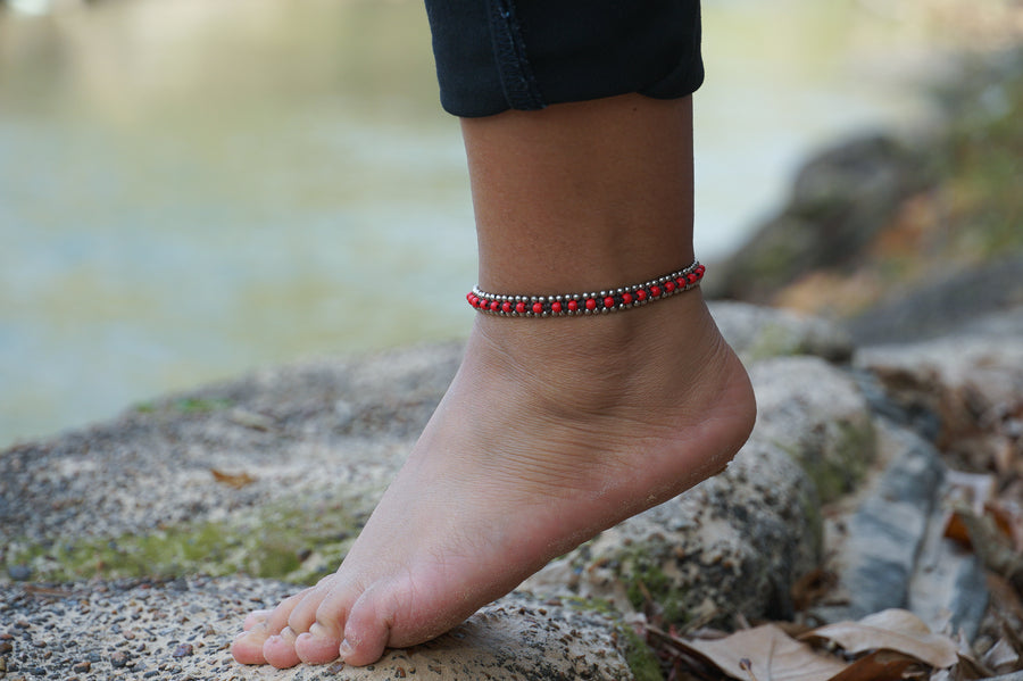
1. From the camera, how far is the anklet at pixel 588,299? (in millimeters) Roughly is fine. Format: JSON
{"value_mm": 533}
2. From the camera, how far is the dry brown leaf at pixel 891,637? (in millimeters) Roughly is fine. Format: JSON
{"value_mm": 597}
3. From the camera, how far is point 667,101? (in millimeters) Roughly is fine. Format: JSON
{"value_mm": 508}
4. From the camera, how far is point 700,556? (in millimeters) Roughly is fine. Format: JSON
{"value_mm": 647}
